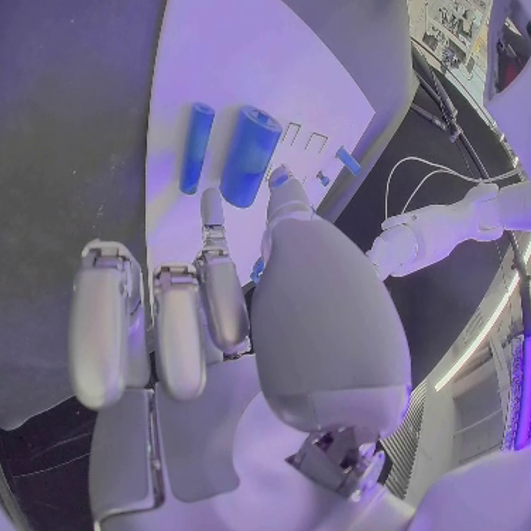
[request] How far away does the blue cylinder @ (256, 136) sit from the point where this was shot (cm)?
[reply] The blue cylinder @ (256, 136) sits about 11.7 cm away.
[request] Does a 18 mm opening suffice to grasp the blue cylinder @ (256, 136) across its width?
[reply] No.
